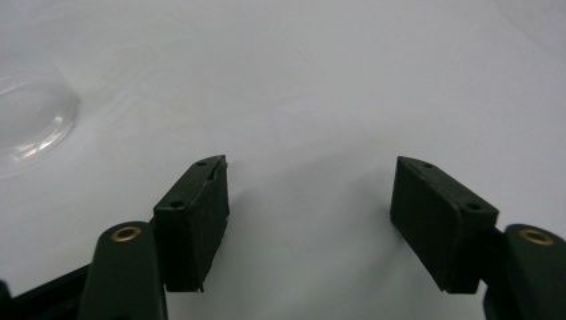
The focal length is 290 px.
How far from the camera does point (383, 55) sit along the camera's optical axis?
0.161 m

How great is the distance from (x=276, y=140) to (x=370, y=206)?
5.1 centimetres

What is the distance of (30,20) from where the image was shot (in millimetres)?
180

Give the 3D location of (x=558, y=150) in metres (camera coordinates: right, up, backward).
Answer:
(0.126, 0.005, -0.132)

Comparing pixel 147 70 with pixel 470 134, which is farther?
pixel 147 70

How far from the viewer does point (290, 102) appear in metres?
0.148

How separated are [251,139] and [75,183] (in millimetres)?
81

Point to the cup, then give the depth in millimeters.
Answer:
(31, 131), 141 millimeters

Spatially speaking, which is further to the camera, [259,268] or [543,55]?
[543,55]

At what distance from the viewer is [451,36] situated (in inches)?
6.52

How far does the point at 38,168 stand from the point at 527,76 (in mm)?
245

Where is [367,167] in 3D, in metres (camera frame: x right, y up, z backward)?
(0.038, -0.003, -0.131)

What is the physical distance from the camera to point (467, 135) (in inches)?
5.37

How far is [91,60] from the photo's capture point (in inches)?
6.45

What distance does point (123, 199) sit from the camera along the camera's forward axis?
124mm

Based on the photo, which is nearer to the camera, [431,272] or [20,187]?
[431,272]

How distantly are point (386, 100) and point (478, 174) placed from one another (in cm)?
5.4

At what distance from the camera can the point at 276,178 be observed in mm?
129
